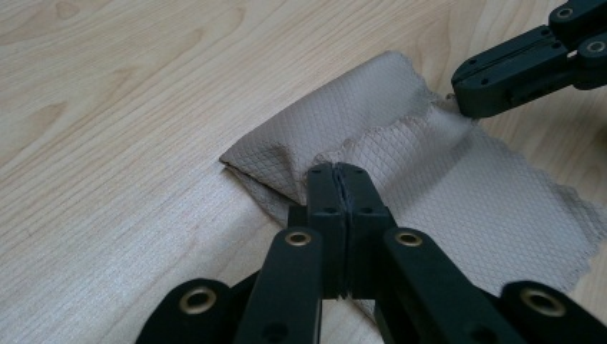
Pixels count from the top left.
1. How much deeper does the point at (x=551, y=142) sit in the image than the cloth seen at (x=458, y=187), in cm? Answer in JSON.
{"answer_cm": 2.7}
2. Nearer to camera: the point at (x=182, y=80), or the point at (x=358, y=202)? Answer in JSON.
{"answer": "point at (x=358, y=202)"}
3. Camera distance of the point at (x=113, y=30), in cm? Answer in JSON.
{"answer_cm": 17.4}
4. Please report the distance between the lens and the point at (x=517, y=151). Use cm. Answer in JSON.
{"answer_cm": 17.9}
5. how far away is the point at (x=119, y=267) from the camera in this shot
Use cm. Answer in JSON.
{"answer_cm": 11.8}
